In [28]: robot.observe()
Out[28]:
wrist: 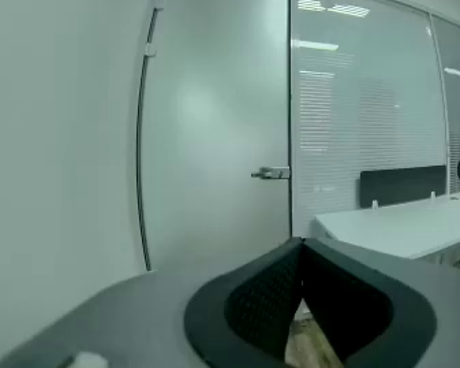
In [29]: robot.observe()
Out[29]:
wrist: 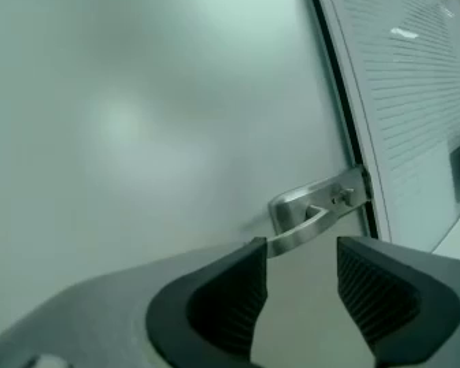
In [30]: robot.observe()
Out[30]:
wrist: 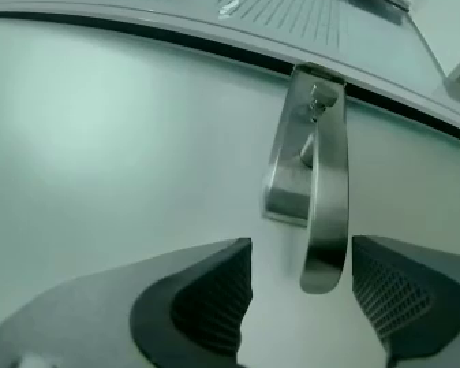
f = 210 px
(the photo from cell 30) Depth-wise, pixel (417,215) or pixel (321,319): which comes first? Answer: Pixel (321,319) is nearer.
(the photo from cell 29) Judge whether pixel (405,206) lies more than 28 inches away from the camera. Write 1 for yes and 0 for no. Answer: 0
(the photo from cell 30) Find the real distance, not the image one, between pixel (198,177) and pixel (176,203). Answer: It comes to 1.1 inches.
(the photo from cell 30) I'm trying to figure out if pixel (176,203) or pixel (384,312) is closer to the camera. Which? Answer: Looks like pixel (384,312).
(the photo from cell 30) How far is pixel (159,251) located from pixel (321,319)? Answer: 5.1 inches
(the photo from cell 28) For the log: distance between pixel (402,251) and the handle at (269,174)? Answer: ~28.9 inches
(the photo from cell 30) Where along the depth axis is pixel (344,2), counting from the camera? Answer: Approximately 13.6 inches.
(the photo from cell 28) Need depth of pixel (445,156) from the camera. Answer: The camera is 37.8 inches from pixel (445,156).
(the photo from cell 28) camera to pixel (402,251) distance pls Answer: Roughly 23.2 inches.
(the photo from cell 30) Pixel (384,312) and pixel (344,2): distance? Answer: Approximately 24.9 inches.
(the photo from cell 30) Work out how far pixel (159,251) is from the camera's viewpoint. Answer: 6.2 inches.
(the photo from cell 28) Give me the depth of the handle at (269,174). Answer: 43.7 inches, roughly.
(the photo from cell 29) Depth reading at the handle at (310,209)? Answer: 11.2 inches or so.
